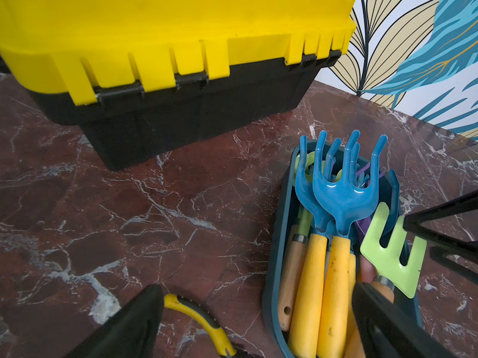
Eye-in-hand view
Relative to the gripper's current aim, how far over and up or down is the yellow handle located at (302,341)?
A: 4.0 cm to the left, 11.3 cm up
B: 4.0 cm to the right, 11.3 cm up
C: 4.0 cm to the left, 11.3 cm down
D: 4.0 cm to the right, 11.3 cm down
D
